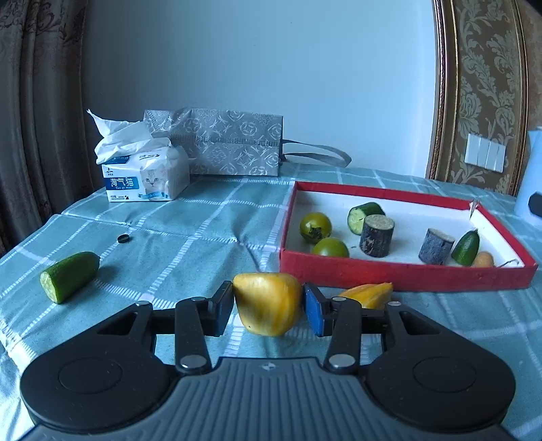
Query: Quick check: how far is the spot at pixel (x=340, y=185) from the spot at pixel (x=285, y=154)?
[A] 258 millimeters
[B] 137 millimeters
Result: [A] 258 millimeters
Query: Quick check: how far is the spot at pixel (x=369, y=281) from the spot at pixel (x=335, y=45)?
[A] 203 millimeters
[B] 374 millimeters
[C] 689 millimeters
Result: [C] 689 millimeters
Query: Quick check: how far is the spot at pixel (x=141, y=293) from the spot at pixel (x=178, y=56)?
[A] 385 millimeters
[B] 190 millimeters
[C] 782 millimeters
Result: [C] 782 millimeters
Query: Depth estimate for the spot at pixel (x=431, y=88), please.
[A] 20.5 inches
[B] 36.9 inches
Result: [A] 20.5 inches
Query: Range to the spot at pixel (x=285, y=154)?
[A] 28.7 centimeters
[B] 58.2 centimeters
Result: [B] 58.2 centimeters
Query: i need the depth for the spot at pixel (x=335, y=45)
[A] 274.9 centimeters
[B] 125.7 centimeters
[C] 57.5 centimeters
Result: [C] 57.5 centimeters
